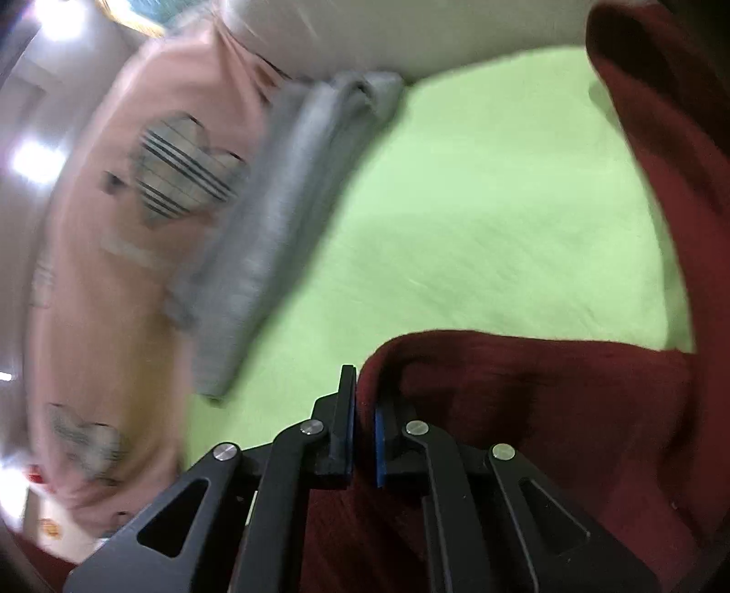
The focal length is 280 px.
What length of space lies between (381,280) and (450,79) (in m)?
0.191

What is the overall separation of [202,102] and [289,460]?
547 millimetres

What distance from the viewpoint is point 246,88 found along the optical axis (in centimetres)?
37.1

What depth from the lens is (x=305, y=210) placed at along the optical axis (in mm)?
285

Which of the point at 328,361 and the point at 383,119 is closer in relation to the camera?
the point at 328,361

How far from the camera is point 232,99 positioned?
370 mm

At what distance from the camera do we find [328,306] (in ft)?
0.763

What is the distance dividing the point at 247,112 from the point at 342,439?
54.4 centimetres

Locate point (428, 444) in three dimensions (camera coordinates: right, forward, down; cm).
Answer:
(1.8, 6.7, 3.9)

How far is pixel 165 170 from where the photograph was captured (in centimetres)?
34.9

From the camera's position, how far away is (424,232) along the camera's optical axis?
0.166 meters

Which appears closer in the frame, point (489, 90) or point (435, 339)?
point (435, 339)

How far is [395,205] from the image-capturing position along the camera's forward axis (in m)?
0.196

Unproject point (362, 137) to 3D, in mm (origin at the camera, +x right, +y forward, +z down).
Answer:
(2, 264, -175)

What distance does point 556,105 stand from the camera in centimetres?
10.0

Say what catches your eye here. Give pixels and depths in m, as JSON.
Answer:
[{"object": "pink heart-print pillow", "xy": [137, 228], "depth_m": 0.345}]

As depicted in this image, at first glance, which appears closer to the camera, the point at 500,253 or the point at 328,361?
the point at 500,253

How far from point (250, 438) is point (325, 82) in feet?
1.389
